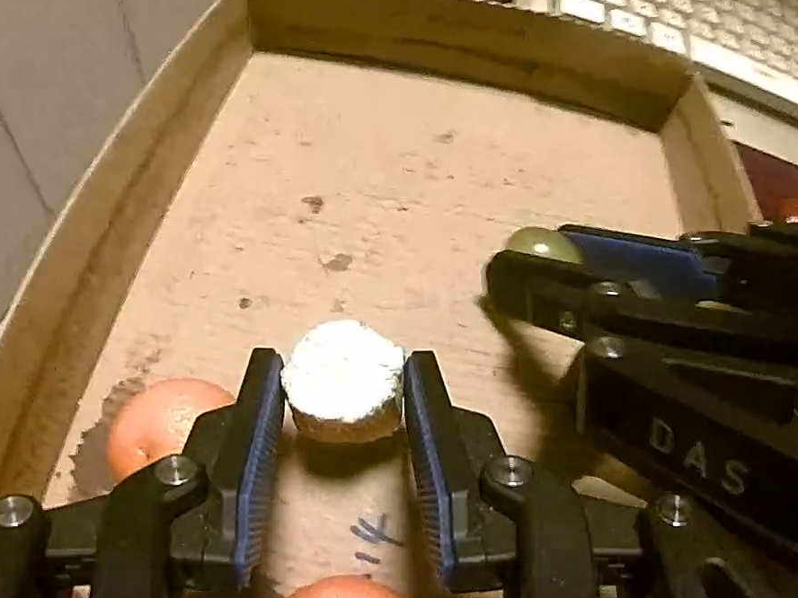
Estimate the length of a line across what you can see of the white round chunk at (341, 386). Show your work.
True span ≈ 2.9 cm
Edge pixels: (337, 444), (346, 319)
Span in the image = √((346 - 337)² + (444 - 319)²) = 125 px
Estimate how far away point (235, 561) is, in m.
0.063
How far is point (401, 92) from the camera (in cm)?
22.6
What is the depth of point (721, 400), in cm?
6.7
